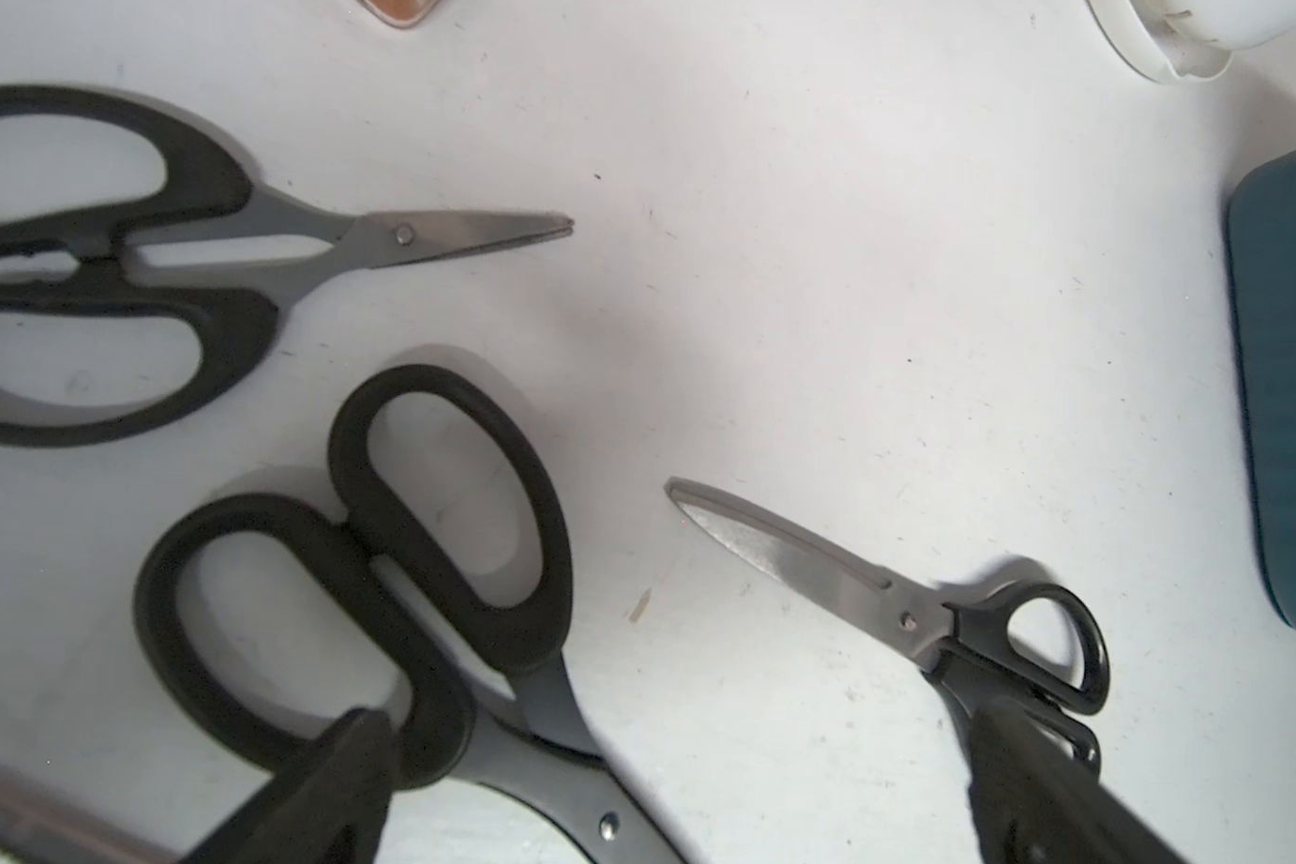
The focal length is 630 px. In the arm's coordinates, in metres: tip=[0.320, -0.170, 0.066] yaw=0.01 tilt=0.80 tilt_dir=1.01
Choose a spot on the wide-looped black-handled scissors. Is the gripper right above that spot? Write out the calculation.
Wide-looped black-handled scissors: at (540, 759)
Where the gripper would land: (570, 656)
Gap right in the picture ~ -0.007 m
Gap up in the picture ~ -0.018 m
Picture right, in the arm's axes = (cos(yaw), sin(yaw)) = (cos(0.01), sin(0.01)) = (1.000, 0.010)
Picture up, in the arm's axes = (-sin(yaw), cos(yaw)) = (-0.010, 1.000)
Move = gap right * picture right + gap up * picture up = -0.007 * (1.000, 0.010) + (-0.018) * (-0.010, 1.000) = (-0.007, -0.018) m
Goal = tip + move = (0.320, -0.170) + (-0.007, -0.018) = (0.313, -0.188) m
Distance to move = sqrt((-0.007)**2 + (-0.018)**2) = 0.019 m
Lined up (within 0.02 m)? 0.019 < 0.02, so yes
